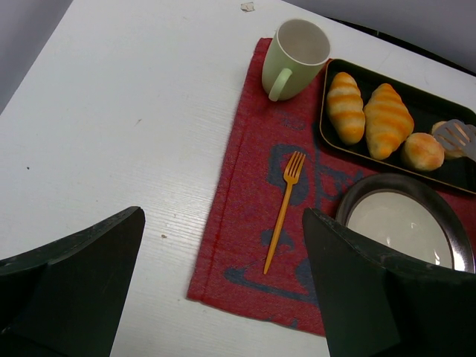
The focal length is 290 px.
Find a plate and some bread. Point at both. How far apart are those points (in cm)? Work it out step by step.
Plate: pixel (392, 208), depth ≈ 43.8 cm
Bread: pixel (344, 104), depth ≈ 44.8 cm
Offset in the image plane ≈ 17.4 cm
Depth offset = 44.8 - 43.8 = 1.0 cm
Straight-line distance = √(offset in the image plane² + depth offset²) = √(17.4² + 1.0²) = 17.4 cm
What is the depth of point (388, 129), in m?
0.44
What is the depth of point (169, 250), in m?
0.36
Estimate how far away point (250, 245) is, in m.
0.38
